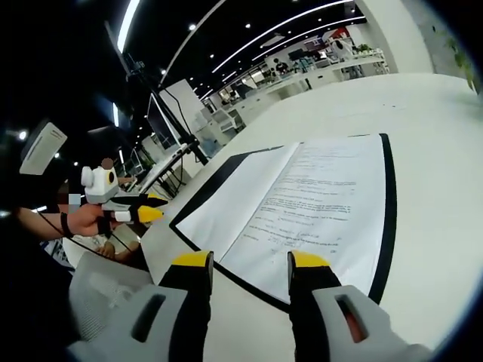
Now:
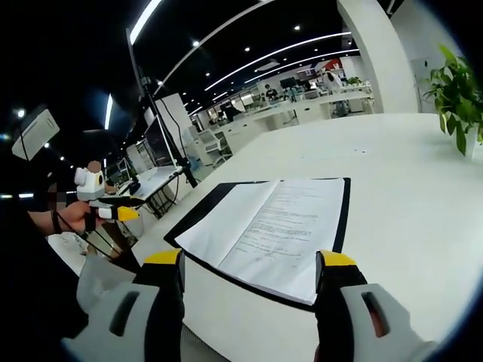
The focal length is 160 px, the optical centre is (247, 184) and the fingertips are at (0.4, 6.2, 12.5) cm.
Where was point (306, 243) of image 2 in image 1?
[345, 225]
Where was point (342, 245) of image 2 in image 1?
[395, 221]
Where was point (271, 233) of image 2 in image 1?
[292, 211]
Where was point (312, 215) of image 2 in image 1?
[349, 182]
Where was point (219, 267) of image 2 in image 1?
[221, 262]
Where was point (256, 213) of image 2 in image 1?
[272, 185]
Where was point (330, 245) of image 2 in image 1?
[380, 223]
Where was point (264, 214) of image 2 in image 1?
[282, 185]
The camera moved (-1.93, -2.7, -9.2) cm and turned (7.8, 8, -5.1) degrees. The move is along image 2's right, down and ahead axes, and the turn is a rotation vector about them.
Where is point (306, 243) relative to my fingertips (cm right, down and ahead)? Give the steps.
Match in image 1: (345, 225)
Lens distortion: too large to triangulate
Estimated depth ≈ 24.1 cm
Right of the camera ≈ 9.9 cm
Down from the camera ≈ 10.0 cm
From the fingertips = (right, down, depth) - fingertips = (9.9, 10.0, 24.1) - (0.4, 6.2, 12.5) = (9.5, 3.8, 11.6) cm
Between the fingers? no
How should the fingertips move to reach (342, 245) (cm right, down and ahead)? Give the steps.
Match in image 1: (395, 221)
Lens distortion: too large to triangulate
Estimated depth ≈ 21.4 cm
Right of the camera ≈ 15.5 cm
Down from the camera ≈ 10.0 cm
From the fingertips = (right, down, depth) - fingertips = (15.5, 10.0, 21.4) - (0.4, 6.2, 12.5) = (15.1, 3.8, 8.9) cm
Between the fingers? no
